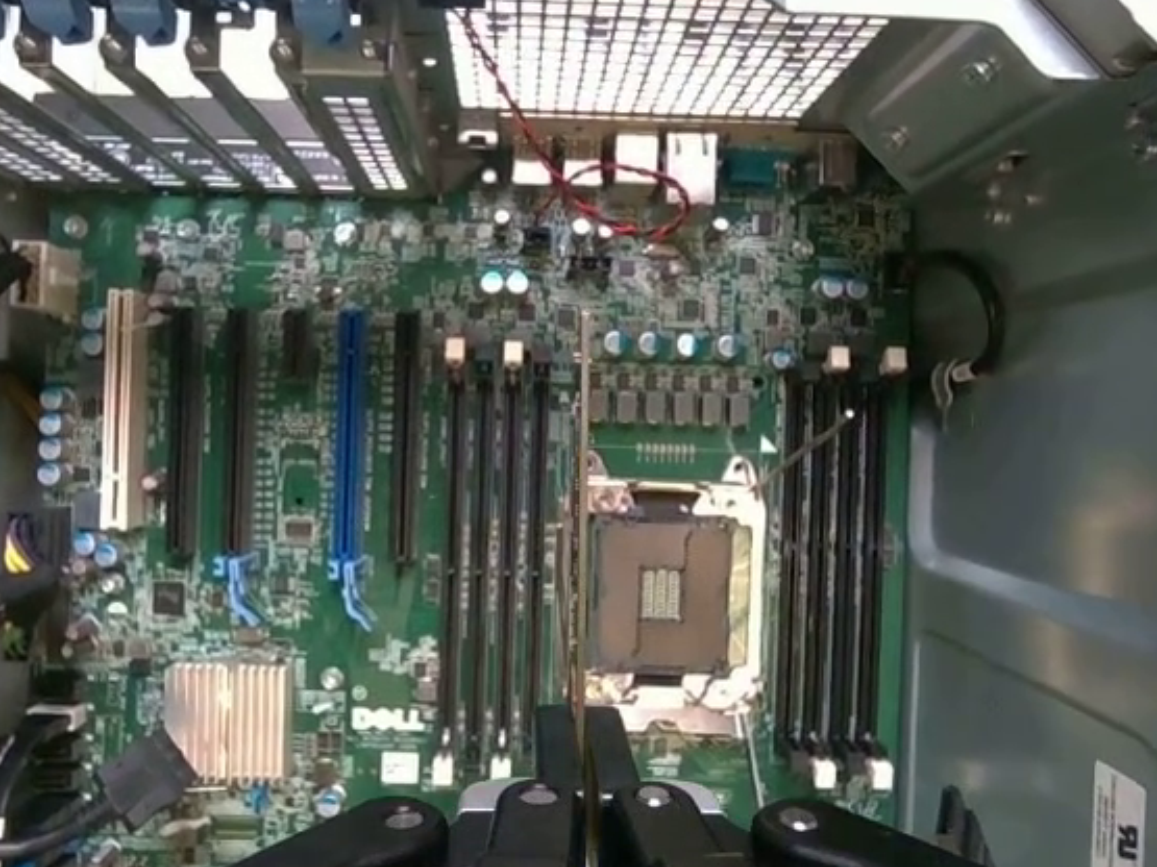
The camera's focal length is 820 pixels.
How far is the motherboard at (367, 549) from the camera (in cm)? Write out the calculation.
Physical size ≈ 30.9 cm
Opposite edges: (71, 555), (900, 540)
Size in pixels = √((900 - 71)² + (555 - 540)²) = 829 px
Depth = focal length · physical size / size in pixels = 820 · 30.9 / 829 = 30.6 cm
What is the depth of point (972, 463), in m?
0.275
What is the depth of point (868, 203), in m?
0.310
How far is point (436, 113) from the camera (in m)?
0.272
